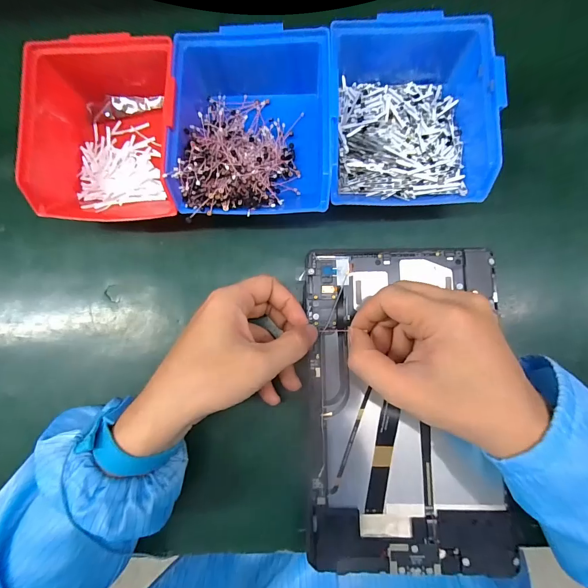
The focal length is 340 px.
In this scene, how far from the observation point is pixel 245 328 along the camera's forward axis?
238 mm

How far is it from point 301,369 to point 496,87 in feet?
0.843

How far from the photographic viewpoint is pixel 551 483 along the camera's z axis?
0.194 m

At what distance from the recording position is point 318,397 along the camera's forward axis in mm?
266

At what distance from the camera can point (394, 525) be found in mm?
253

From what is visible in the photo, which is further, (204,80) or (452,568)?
(204,80)

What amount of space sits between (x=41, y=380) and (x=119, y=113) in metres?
0.255

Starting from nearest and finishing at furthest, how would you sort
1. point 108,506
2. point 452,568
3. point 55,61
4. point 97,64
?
point 108,506 < point 452,568 < point 55,61 < point 97,64

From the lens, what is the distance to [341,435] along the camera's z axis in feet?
0.869

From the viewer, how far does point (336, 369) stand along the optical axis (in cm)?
27.0

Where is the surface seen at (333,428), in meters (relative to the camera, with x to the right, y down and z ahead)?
(0.031, 0.106, 0.265)

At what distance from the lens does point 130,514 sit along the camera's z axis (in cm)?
21.0

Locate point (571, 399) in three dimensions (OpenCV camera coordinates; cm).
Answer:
(17.5, 6.7, 21.3)

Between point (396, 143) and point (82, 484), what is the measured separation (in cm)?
33.9

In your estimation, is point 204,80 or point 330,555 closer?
point 330,555

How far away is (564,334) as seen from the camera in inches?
11.34

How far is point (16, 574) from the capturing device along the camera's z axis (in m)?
0.214

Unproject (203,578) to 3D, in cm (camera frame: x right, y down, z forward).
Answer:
(-7.7, 24.3, 28.7)

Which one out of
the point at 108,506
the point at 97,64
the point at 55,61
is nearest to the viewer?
the point at 108,506

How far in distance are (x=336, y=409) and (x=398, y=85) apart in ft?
0.975

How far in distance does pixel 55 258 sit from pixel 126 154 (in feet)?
0.388

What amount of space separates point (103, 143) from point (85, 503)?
0.297 m

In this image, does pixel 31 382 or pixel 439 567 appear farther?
pixel 31 382
